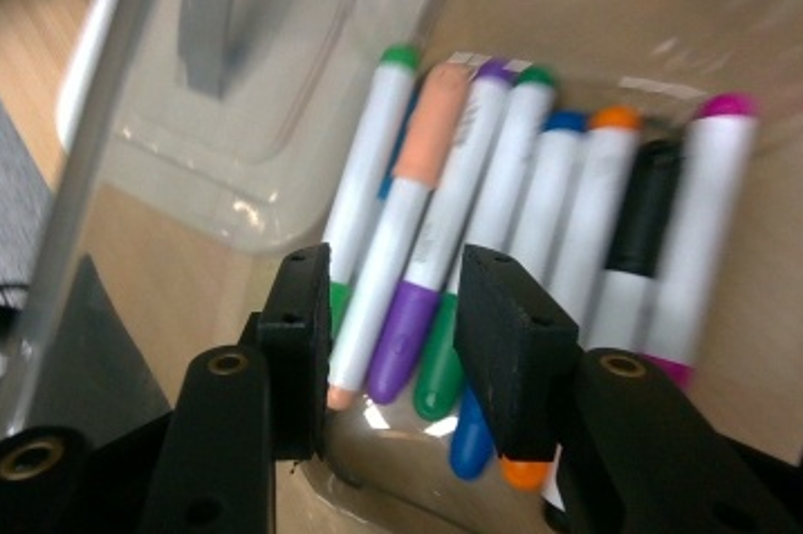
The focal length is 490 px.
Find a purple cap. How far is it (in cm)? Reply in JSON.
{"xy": [416, 301], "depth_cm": 18.1}
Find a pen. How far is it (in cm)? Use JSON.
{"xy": [438, 111], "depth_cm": 17.8}
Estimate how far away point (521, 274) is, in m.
0.090
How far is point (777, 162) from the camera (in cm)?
16.7
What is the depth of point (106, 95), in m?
0.253
